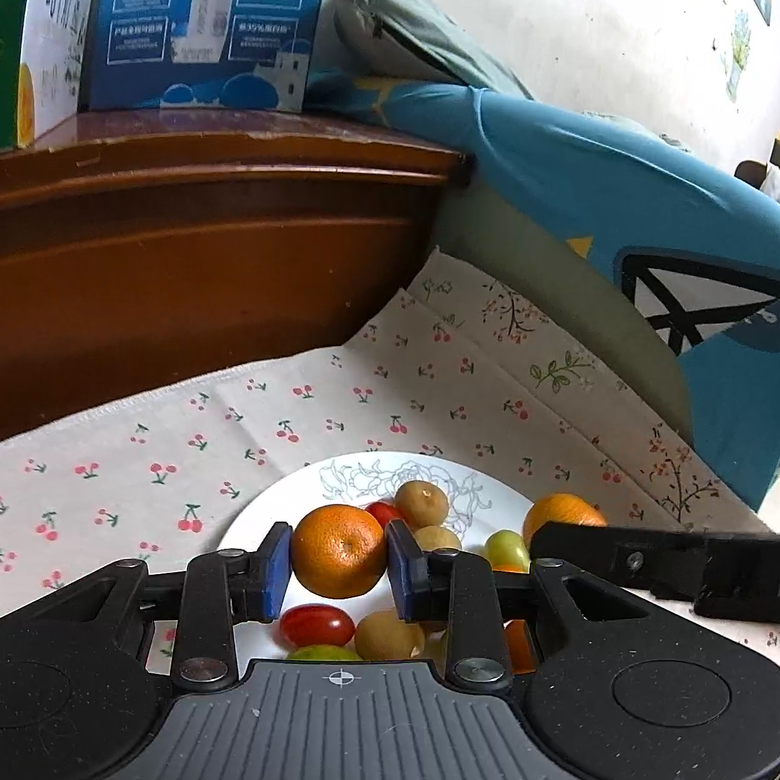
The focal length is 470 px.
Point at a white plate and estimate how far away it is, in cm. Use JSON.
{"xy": [484, 505], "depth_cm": 25.9}
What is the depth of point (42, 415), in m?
0.28
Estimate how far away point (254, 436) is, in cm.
28.1
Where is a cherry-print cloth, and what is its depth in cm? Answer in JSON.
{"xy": [459, 371], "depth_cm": 33.1}
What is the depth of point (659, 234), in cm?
21.2
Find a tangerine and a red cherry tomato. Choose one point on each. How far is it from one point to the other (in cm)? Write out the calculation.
Tangerine: at (336, 548), depth ≈ 13.2 cm
Red cherry tomato: at (308, 624), depth ≈ 17.8 cm
Gap across the image ≈ 4.8 cm
Depth gap = 17.8 - 13.2 = 4.6 cm
Straight-line distance = √(gap across the image² + depth gap²) = √(4.8² + 4.6²) = 6.6 cm
